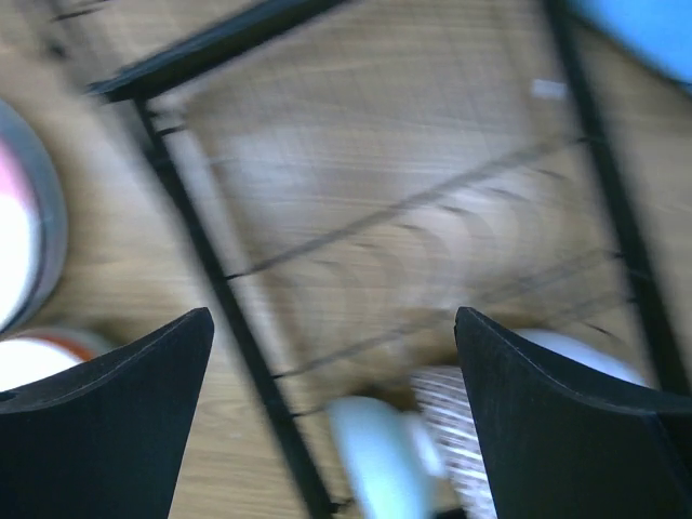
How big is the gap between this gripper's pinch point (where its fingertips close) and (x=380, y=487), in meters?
0.19

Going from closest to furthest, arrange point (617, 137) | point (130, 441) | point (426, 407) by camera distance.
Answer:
point (130, 441)
point (426, 407)
point (617, 137)

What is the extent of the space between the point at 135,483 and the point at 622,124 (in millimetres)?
372

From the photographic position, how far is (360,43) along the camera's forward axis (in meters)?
0.32

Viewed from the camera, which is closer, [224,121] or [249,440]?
[224,121]

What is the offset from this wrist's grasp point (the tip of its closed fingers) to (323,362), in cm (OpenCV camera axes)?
(-1.6, 6.8, 21.9)

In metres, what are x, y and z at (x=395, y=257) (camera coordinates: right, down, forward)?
(0.038, -0.003, 0.348)

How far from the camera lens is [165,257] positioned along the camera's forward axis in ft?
1.19

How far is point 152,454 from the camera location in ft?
0.34

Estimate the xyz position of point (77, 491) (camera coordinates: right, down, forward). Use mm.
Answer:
(-49, 42, 76)

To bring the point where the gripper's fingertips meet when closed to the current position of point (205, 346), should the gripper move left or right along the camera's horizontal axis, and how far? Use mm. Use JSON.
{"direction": "left", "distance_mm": 42}

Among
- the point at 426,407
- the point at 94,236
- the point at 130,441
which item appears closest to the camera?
the point at 130,441

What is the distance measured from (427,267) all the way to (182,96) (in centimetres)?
24.1

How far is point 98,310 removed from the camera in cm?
37.5

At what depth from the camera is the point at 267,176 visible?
0.34m

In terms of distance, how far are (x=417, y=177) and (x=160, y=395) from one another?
0.27 m

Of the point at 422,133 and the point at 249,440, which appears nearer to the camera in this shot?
the point at 422,133

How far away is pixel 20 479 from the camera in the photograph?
64 millimetres

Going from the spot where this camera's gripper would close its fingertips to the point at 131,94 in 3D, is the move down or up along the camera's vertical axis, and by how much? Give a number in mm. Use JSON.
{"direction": "up", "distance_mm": 122}

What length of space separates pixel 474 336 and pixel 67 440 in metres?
0.10

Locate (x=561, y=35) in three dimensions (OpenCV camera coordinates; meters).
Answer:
(0.157, -0.167, 0.309)

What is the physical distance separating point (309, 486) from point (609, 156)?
1.144 feet

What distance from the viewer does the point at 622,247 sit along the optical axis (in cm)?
33.4

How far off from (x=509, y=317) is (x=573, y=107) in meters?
0.17

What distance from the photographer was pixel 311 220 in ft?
1.14

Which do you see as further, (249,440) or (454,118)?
(249,440)

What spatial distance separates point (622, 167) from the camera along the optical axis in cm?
32.3
